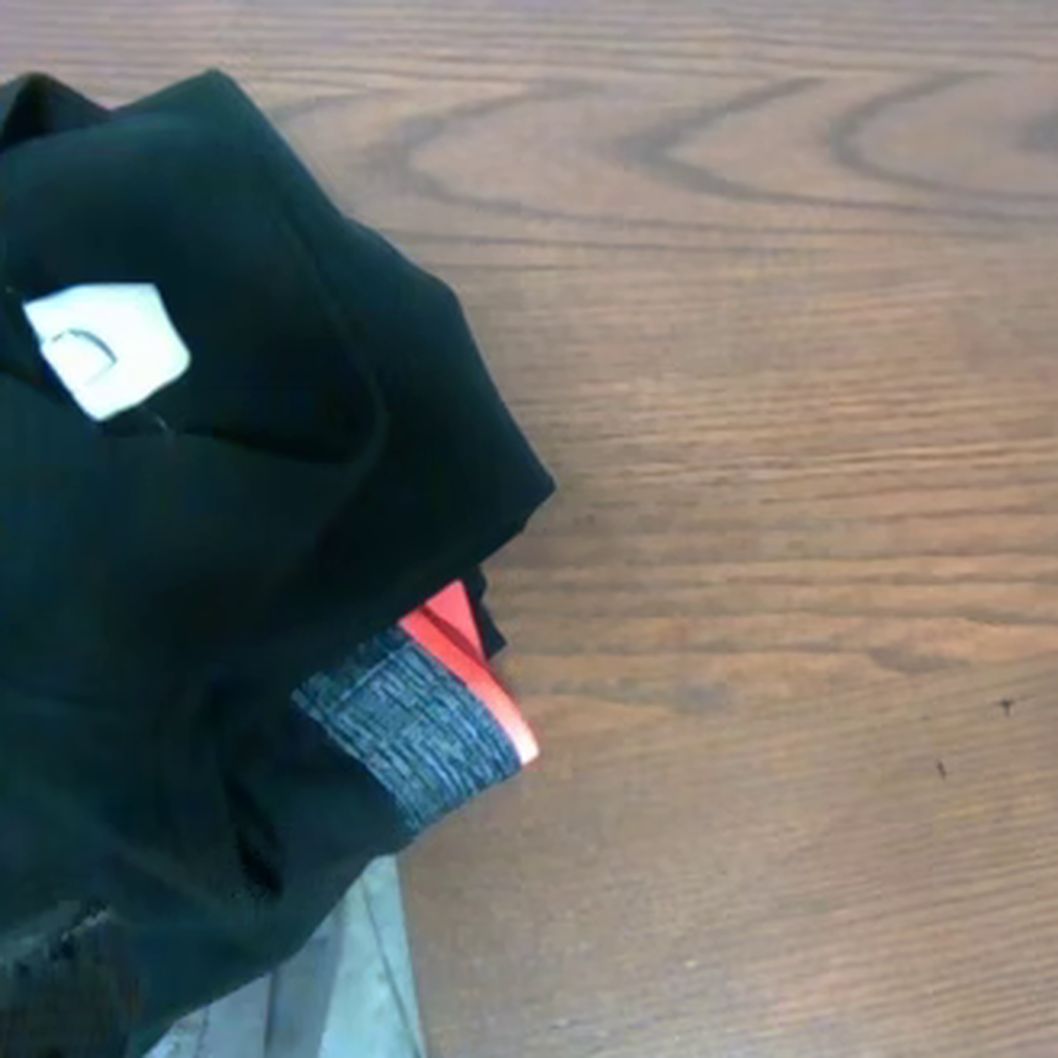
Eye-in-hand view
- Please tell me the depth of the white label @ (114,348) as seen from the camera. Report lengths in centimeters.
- approx. 24.3 centimeters
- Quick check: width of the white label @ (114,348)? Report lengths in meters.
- approx. 0.028 meters
